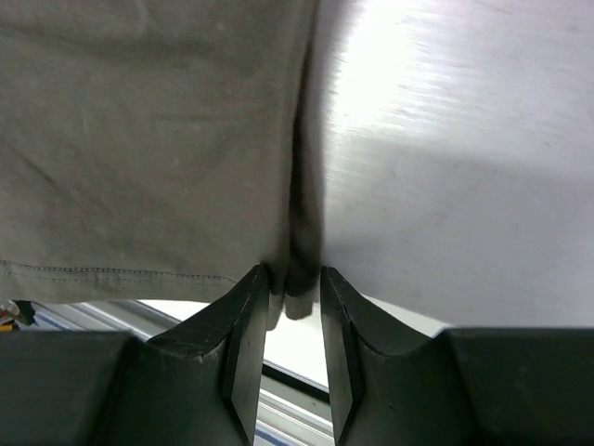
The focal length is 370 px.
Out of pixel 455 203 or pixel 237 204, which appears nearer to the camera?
pixel 455 203

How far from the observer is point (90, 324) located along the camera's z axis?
0.305 metres

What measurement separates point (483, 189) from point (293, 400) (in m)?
0.183

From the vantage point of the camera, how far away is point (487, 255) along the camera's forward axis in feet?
0.383

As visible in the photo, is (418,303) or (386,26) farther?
(418,303)

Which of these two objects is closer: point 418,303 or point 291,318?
point 418,303

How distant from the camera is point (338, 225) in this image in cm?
13.6

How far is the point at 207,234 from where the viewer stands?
0.509 ft

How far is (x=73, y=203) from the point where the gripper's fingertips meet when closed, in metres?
0.098

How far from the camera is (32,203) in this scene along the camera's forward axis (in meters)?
0.159

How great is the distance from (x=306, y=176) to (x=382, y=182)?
26 millimetres

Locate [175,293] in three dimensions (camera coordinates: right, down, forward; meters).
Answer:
(-0.057, 0.034, 0.174)

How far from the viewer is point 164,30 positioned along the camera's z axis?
4.41 inches

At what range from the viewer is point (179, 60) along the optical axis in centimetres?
11.8

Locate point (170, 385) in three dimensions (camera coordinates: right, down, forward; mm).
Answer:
(-15, 20, 44)

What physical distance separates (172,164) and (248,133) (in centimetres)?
3.7

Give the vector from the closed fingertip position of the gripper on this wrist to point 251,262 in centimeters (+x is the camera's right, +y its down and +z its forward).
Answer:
(-1.6, -0.2, 0.6)

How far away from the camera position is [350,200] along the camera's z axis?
0.128 m

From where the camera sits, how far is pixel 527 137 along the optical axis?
0.094 m

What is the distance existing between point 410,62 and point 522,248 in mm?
65

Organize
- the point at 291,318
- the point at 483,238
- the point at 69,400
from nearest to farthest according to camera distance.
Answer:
the point at 69,400
the point at 483,238
the point at 291,318

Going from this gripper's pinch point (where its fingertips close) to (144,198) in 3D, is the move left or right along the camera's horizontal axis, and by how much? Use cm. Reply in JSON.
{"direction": "left", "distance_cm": 6.1}

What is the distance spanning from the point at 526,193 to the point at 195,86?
10.7 cm

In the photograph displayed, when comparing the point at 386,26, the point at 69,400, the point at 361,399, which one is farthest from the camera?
the point at 386,26

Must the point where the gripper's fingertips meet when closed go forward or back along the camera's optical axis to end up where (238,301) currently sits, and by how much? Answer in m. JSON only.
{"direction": "back", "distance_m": 0.048}

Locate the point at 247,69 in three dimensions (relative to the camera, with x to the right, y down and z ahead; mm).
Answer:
(-15, -47, 113)
